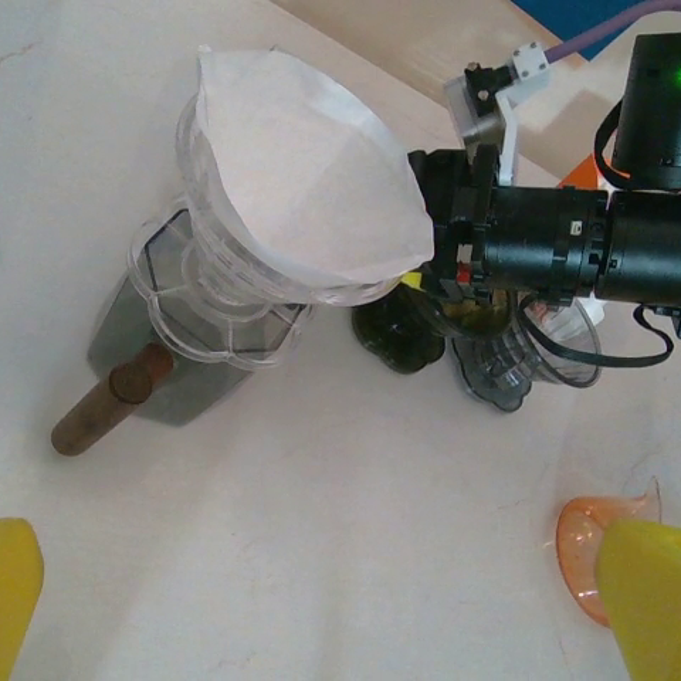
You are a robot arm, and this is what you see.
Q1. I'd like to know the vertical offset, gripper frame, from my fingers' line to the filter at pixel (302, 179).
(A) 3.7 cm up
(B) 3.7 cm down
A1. A

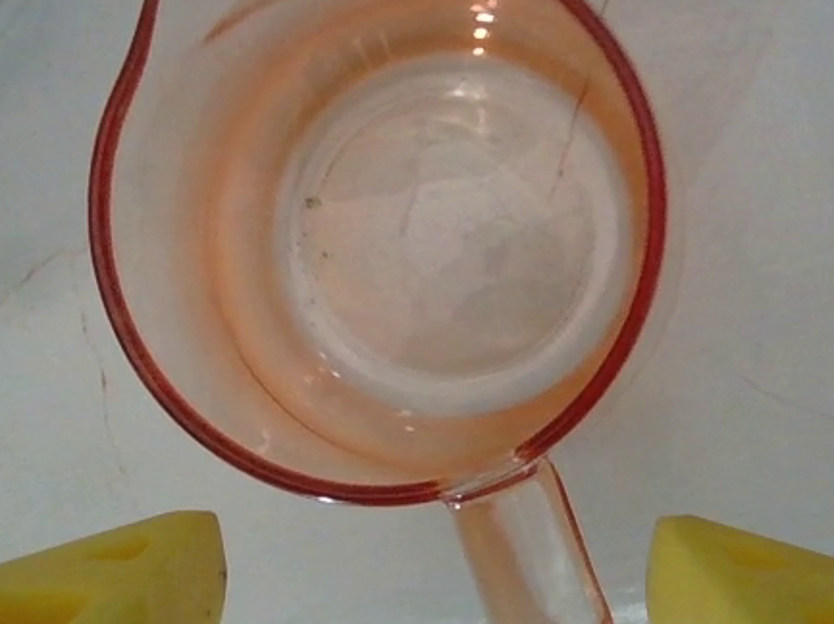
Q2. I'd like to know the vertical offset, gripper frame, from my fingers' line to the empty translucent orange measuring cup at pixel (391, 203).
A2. 0.7 cm up.

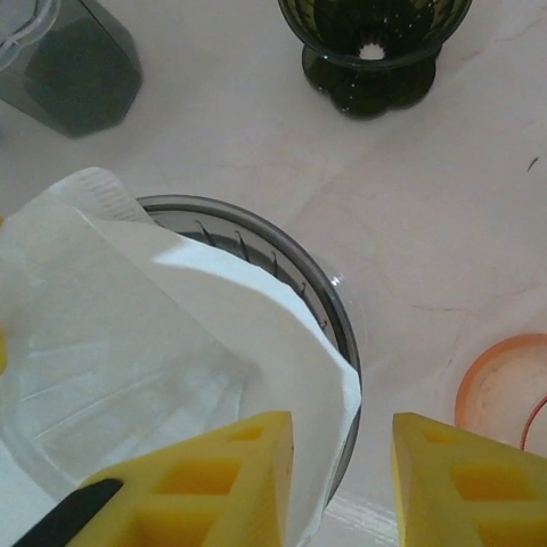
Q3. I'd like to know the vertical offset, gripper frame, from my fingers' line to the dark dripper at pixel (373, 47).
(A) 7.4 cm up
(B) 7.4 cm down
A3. A

